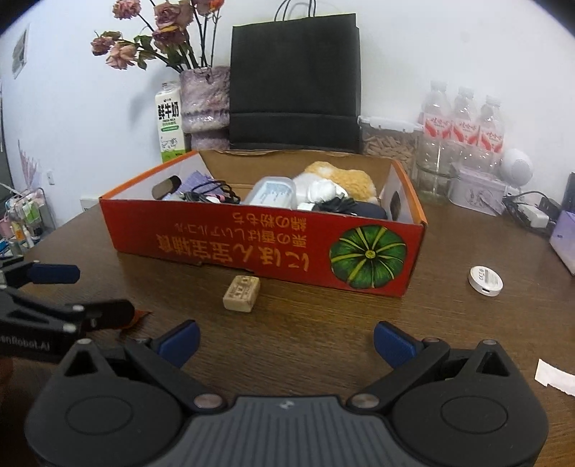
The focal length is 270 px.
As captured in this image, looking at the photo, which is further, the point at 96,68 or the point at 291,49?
the point at 96,68

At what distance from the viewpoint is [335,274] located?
217mm

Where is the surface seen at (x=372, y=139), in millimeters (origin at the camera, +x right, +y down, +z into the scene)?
(150, -213, 426)

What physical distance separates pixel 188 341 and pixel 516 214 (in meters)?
0.564

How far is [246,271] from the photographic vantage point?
9.75 inches

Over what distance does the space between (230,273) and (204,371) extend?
0.106 m

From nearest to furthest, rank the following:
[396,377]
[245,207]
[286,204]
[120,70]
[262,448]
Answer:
1. [262,448]
2. [396,377]
3. [245,207]
4. [286,204]
5. [120,70]

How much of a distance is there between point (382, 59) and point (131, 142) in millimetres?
801

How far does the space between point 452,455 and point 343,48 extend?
0.508 metres

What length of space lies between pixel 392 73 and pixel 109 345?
2.081 feet

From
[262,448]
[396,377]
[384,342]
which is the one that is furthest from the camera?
[384,342]

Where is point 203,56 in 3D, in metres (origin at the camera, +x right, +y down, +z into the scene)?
(-0.172, -0.414, 0.408)

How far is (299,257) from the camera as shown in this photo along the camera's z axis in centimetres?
21.6

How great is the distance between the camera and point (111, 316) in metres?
0.144

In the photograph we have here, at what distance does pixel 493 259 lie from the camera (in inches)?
10.31

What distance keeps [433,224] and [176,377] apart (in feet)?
1.211

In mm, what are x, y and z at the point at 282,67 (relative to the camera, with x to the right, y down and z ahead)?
(-11, -357, 404)

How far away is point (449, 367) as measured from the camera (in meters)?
0.075

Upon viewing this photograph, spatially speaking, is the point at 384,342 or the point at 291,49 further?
the point at 291,49

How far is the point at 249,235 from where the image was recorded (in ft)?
0.708

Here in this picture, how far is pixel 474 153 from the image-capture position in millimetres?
404

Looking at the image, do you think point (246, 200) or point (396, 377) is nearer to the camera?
point (396, 377)

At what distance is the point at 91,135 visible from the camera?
78.2cm
